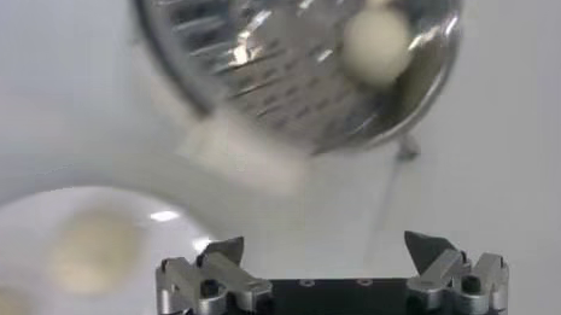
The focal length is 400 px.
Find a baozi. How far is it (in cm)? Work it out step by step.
Location: (377, 39)
Opposite edges: (377, 7), (377, 85)
Span in the image = 85 - 7 = 78 px
True span ≈ 7.8 cm
Distance from the camera = focal length × true span / span in the image = 400 × 7.8 / 78 = 40.0 cm
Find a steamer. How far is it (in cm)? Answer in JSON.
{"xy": [270, 19], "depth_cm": 36.9}
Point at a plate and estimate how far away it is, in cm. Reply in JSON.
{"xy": [28, 223], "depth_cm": 37.8}
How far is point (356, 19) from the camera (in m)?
0.410
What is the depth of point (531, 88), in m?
0.496
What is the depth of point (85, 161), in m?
0.418
